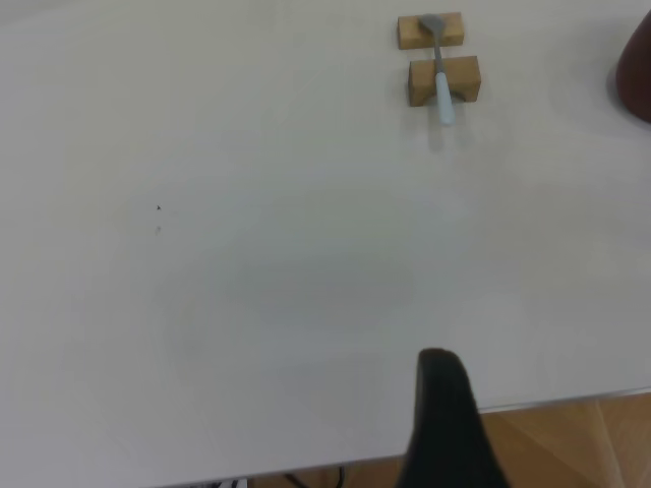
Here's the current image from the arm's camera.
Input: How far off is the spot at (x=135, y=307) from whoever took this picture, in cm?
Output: about 51.2 cm
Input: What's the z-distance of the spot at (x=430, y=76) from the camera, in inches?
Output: about 22.1 in
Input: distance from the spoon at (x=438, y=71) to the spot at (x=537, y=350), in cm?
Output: about 25.7 cm
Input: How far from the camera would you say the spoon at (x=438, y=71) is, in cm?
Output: about 55.8 cm
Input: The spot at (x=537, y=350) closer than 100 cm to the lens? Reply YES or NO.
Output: YES
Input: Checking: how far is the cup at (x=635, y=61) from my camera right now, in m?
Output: about 0.534 m
